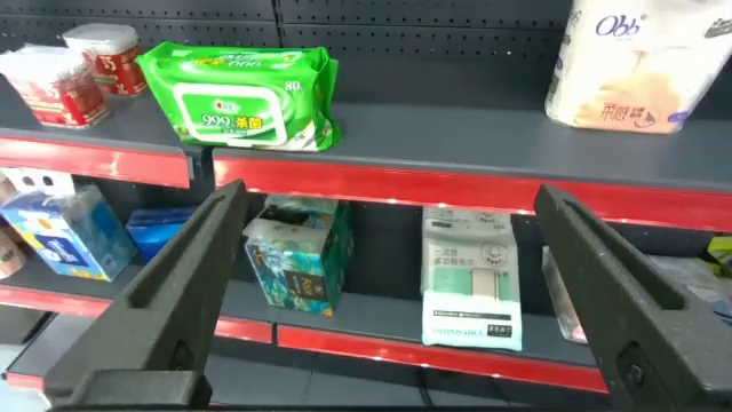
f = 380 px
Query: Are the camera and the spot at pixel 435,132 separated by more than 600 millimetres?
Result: nope
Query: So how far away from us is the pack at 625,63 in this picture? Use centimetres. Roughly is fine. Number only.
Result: 39
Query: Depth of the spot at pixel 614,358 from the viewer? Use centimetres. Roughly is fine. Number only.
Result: 8
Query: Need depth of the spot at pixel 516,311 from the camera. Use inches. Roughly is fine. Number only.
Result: 26
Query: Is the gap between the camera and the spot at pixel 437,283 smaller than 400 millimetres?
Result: nope
